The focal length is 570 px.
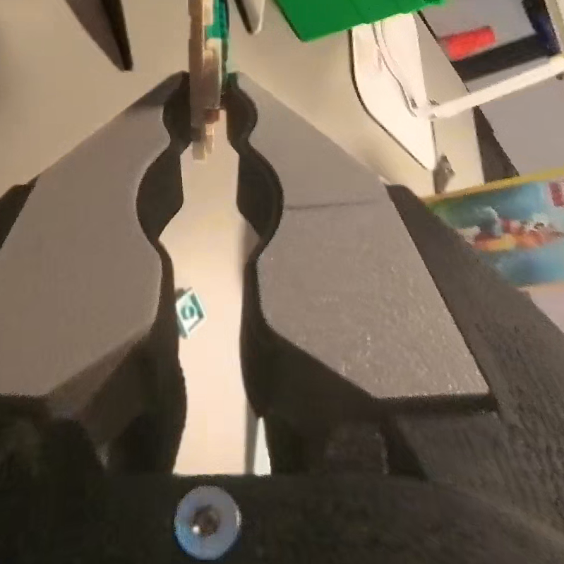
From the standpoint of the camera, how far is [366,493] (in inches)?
2.38

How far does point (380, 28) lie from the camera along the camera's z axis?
533mm

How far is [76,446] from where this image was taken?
0.208 ft

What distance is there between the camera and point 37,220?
8.5cm

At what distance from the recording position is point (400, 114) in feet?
1.764

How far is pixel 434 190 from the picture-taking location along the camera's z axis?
0.588 metres
